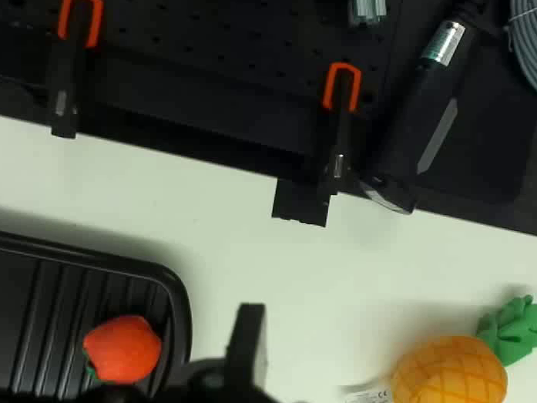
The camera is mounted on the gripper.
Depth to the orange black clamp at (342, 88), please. About 48.2 centimeters from the camera.
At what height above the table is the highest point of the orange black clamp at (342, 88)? Its top is 3.7 centimeters up.
